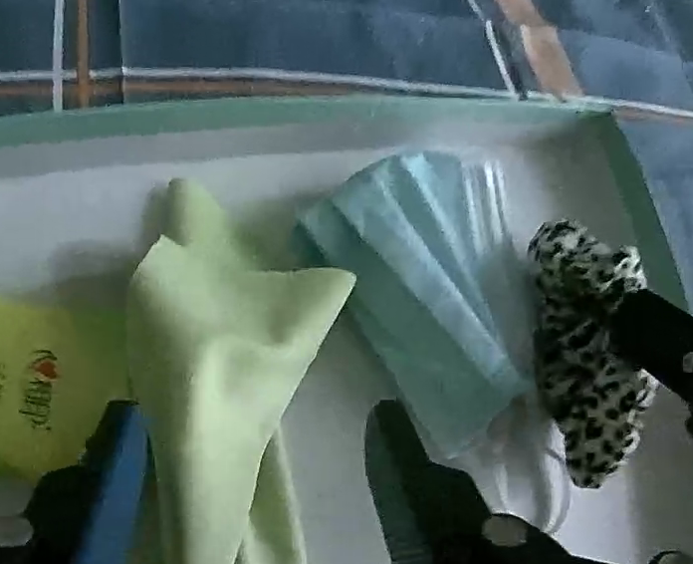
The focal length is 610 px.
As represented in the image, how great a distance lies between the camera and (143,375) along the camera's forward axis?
0.137m

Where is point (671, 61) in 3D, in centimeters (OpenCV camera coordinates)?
(21.0, -13.3, 32.9)

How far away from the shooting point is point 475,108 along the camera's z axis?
21.7 cm

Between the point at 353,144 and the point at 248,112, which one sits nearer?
the point at 248,112

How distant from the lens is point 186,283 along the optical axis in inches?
5.82

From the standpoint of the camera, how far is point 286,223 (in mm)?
198

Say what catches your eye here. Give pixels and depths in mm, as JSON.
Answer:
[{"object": "light blue face mask", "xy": [418, 284], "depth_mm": 182}, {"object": "light green cloth", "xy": [224, 433], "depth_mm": 137}, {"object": "green tissue pack", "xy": [0, 384], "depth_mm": 133}, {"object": "leopard-print scrunchie", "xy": [587, 344], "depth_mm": 193}]

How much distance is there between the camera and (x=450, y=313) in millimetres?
181

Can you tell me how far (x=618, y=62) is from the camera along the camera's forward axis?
30.6 cm

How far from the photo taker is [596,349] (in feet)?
0.624

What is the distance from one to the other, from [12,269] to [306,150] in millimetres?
105

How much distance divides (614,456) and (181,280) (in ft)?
0.478

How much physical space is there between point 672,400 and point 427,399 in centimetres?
12.6

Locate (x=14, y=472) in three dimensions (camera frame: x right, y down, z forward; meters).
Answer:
(-0.080, 0.048, 0.129)

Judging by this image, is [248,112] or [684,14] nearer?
[248,112]

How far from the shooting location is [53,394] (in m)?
0.137

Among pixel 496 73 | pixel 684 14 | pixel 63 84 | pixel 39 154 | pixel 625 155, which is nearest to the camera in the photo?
pixel 39 154

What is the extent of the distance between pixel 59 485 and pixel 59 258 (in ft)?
0.342
